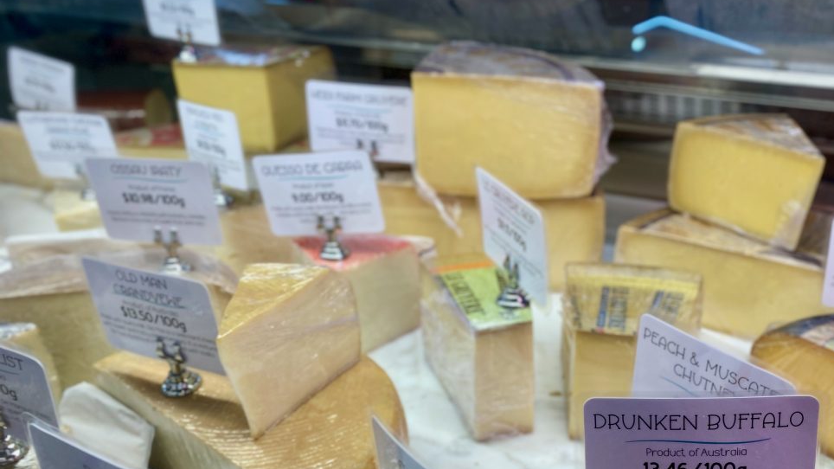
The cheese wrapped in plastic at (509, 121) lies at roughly 87 cm from the camera.
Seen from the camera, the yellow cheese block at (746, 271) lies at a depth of 84 cm.
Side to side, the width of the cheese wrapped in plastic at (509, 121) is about 14 cm.
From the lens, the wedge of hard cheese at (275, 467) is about 64 cm away.
